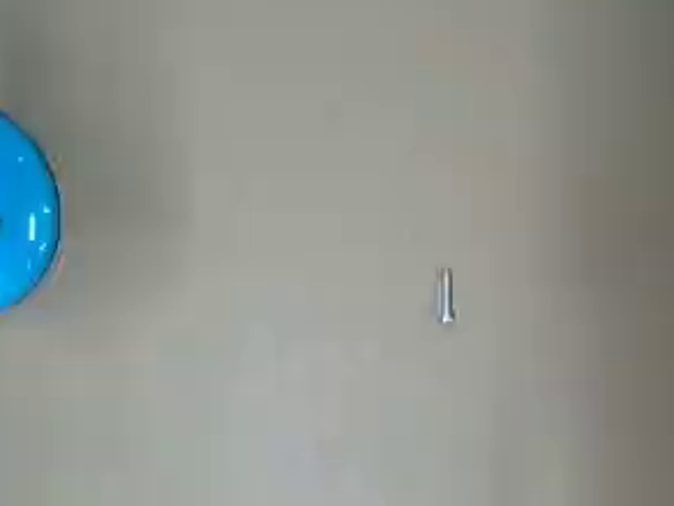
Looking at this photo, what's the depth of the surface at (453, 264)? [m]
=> About 0.581 m
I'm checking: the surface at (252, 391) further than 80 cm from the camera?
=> No
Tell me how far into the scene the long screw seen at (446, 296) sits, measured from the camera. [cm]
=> About 58.2 cm
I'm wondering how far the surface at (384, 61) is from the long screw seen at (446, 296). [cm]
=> About 15.3 cm
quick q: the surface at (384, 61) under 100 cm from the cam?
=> Yes
